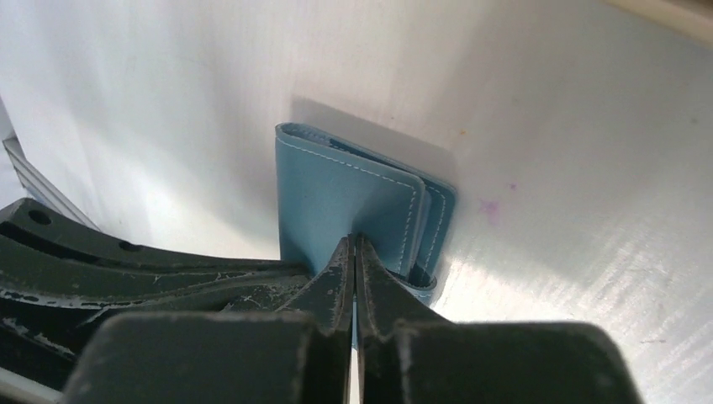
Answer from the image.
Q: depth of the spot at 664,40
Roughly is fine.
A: 81mm
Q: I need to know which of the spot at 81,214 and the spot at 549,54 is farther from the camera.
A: the spot at 81,214
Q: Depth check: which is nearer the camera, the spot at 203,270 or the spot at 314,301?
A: the spot at 314,301
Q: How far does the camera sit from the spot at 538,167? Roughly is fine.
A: 108mm
